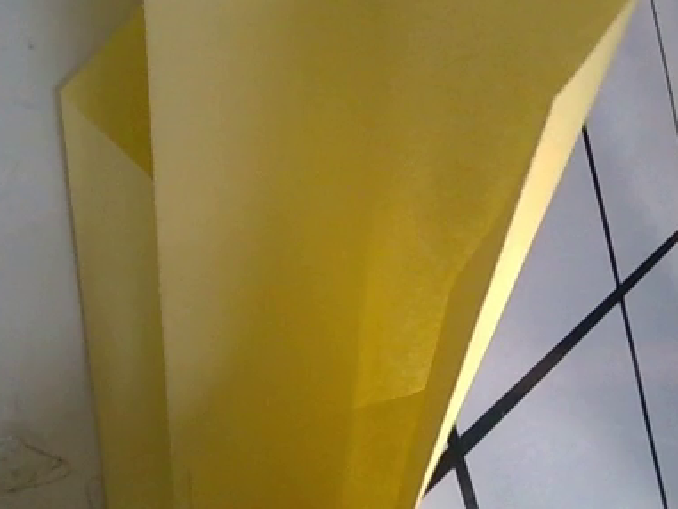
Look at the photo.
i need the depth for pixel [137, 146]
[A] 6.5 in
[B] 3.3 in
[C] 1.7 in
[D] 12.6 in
B
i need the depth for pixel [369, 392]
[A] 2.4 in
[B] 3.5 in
B
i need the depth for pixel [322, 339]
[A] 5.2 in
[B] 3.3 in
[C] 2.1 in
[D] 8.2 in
B
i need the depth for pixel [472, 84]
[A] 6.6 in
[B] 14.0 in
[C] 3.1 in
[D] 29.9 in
C
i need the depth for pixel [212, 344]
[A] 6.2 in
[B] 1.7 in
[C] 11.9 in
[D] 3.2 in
D
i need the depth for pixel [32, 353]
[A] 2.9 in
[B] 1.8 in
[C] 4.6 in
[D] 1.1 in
A
